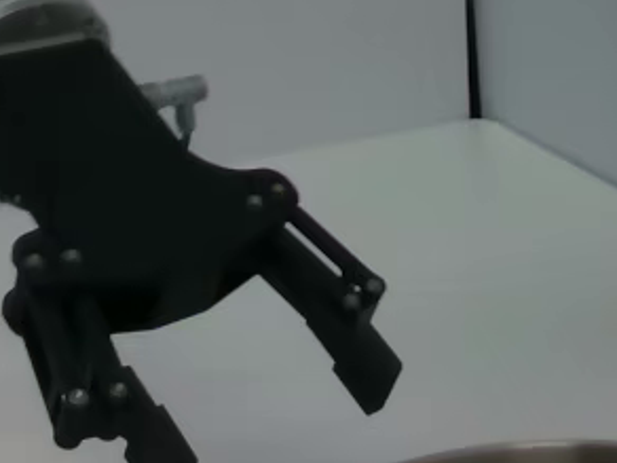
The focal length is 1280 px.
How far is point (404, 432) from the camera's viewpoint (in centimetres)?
56.9

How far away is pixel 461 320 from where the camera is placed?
2.167ft

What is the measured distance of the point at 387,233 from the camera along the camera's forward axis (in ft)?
2.537

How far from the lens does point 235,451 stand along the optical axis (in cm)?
56.6

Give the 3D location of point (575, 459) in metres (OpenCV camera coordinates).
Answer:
(0.083, 0.070, 0.402)

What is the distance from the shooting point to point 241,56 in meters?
0.888

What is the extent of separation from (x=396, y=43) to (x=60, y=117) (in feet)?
1.847

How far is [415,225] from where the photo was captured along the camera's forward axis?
0.781 meters

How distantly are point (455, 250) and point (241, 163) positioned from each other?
22.4cm

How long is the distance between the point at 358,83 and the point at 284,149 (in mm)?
73

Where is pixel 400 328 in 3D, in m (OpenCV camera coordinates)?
(0.047, 0.049, 0.656)

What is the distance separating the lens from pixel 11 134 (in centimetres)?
38.8

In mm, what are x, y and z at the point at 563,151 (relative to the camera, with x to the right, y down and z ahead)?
(175, -55, 871)

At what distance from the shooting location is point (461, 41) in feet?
3.105

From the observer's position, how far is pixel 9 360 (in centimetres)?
65.5

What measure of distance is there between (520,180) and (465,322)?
20.8cm

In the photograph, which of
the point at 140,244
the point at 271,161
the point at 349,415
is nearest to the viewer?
the point at 140,244

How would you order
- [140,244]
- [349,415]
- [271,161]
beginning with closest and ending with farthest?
[140,244] < [349,415] < [271,161]

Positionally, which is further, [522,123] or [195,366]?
[522,123]

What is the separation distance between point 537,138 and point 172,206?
554 millimetres

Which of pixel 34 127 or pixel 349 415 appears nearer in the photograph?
pixel 34 127

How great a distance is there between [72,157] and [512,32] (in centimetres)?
56.5

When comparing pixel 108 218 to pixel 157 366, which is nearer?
pixel 108 218
